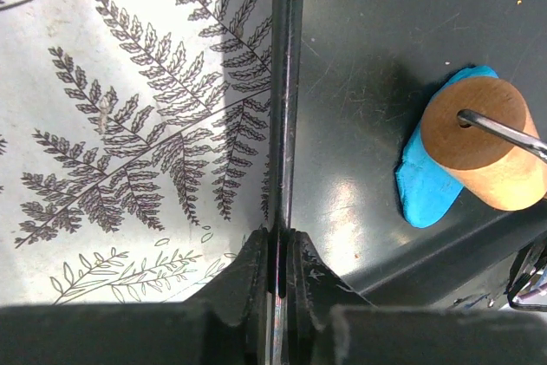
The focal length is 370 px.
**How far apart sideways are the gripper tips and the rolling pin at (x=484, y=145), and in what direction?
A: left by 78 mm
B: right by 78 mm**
B

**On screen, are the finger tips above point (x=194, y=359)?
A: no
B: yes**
B

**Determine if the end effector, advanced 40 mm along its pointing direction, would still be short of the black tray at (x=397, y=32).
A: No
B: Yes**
B

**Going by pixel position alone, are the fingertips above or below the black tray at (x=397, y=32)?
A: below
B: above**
A

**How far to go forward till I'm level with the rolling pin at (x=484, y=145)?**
25 mm

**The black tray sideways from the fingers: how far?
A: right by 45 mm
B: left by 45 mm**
A

